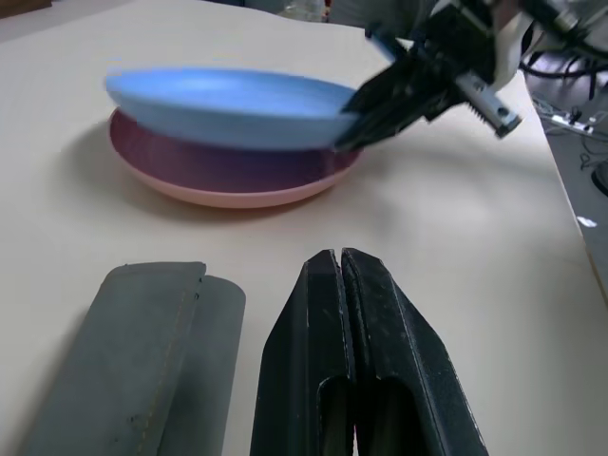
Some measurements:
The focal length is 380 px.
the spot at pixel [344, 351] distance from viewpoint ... 60 mm
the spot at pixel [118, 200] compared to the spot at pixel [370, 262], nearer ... the spot at pixel [370, 262]
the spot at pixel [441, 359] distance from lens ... 62 mm
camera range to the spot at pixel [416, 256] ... 242 mm
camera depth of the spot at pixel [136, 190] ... 255 mm
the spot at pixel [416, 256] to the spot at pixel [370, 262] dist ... 170 mm
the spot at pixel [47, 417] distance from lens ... 130 mm
